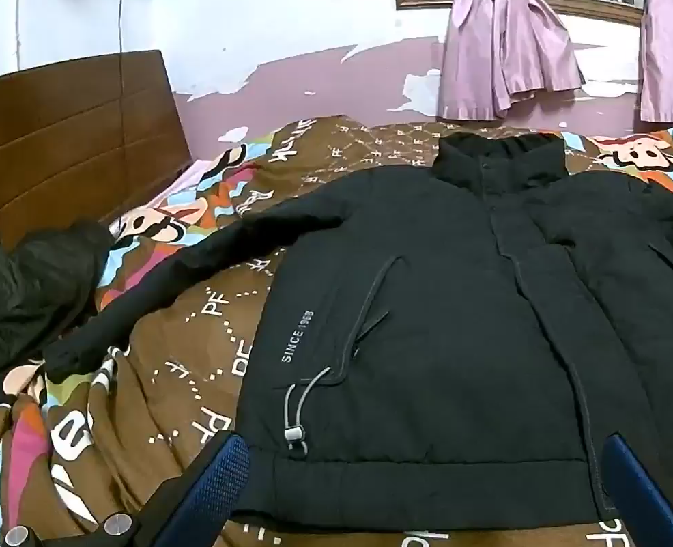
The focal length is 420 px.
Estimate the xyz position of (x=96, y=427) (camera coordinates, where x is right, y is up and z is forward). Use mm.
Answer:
(-189, -108, 266)

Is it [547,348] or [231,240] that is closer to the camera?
[547,348]

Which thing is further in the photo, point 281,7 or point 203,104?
point 203,104

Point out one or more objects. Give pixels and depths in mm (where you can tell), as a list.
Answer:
- headboard (30, 141)
- black jacket (453, 332): 265 mm

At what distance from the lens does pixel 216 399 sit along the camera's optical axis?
11.48 inches

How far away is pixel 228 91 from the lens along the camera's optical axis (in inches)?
56.62

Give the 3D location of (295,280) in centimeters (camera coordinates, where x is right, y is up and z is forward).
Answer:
(-3.5, -0.5, 35.5)

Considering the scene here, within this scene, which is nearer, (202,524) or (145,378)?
(202,524)

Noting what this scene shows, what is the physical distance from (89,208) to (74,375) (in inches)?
30.73

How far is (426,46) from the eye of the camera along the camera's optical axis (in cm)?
125.8

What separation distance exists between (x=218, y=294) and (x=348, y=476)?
0.836 ft

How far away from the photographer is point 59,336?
19.35 inches

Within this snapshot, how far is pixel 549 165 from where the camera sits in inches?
24.58

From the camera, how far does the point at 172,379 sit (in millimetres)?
312

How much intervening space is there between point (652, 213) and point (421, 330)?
14.15 inches

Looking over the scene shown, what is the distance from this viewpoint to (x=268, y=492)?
19.9 cm

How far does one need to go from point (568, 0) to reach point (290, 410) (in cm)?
154.5

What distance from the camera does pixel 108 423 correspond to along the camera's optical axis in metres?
0.271
